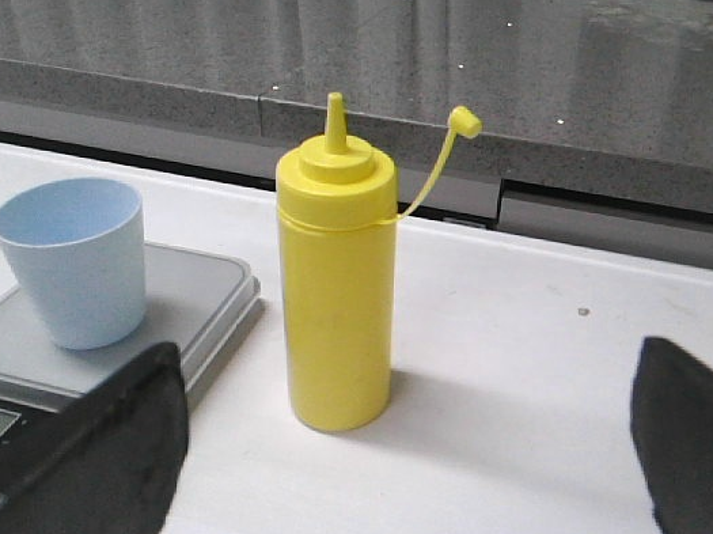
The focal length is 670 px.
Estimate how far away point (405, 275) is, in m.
0.54
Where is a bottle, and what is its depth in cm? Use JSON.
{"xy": [338, 215], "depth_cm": 31.9}
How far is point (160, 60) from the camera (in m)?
0.68
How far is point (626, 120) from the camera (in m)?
0.60
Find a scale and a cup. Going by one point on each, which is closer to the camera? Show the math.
Scale: at (203, 296), depth ≈ 44.5 cm
Cup: at (69, 222), depth ≈ 40.2 cm
Depths: 40.2 < 44.5
Closer: cup
